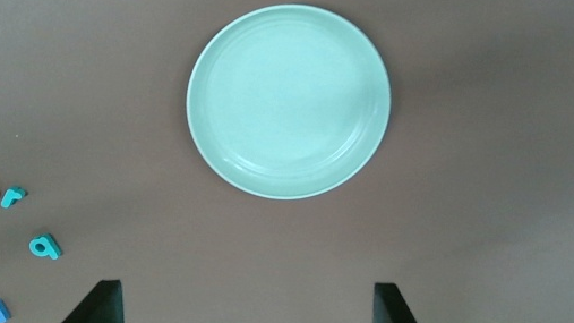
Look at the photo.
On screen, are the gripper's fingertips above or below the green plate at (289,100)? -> Below
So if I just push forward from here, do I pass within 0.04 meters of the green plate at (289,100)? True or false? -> False
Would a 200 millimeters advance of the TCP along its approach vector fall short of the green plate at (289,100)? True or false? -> True
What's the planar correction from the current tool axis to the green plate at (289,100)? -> 0.022 meters right, then 0.061 meters up
